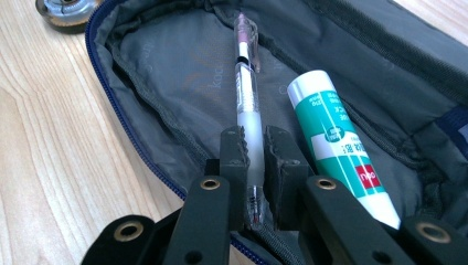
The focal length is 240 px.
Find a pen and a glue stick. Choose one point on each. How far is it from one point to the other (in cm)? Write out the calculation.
Pen: pixel (247, 65), depth ≈ 14.0 cm
Glue stick: pixel (337, 149), depth ≈ 11.5 cm
Gap in the image plane ≈ 6.3 cm
Depth gap = 14.0 - 11.5 = 2.5 cm
Distance = √(gap in the image plane² + depth gap²) = √(6.3² + 2.5²) = 6.8 cm
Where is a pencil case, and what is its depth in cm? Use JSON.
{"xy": [160, 42], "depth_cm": 16.3}
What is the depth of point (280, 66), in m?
0.164
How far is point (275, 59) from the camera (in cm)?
16.7
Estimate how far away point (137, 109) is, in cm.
12.7
